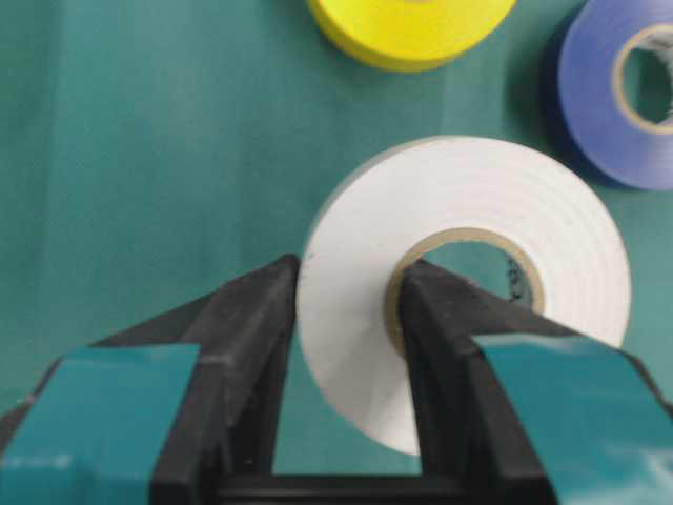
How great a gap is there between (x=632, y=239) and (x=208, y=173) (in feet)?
0.511

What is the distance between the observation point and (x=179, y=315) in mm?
122

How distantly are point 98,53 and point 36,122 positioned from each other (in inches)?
1.20

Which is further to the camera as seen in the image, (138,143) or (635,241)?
(635,241)

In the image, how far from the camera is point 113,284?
22.4cm

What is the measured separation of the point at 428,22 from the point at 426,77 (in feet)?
0.077

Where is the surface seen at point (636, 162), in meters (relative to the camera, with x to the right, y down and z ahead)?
(0.106, -0.029, 0.228)

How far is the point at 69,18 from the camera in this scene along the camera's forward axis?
0.219 metres

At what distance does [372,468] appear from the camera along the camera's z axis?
0.237 m

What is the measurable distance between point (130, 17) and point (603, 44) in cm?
15.8

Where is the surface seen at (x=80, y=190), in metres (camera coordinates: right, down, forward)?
(-0.081, -0.019, 0.222)

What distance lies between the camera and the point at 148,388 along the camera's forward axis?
3.58 inches

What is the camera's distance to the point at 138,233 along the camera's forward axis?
0.225 m

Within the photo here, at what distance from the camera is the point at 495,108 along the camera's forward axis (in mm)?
239

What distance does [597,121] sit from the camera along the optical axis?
0.226 metres

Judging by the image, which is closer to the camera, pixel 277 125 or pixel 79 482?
pixel 79 482

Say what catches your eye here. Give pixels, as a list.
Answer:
- white tape (473, 199)

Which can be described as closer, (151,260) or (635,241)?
(151,260)
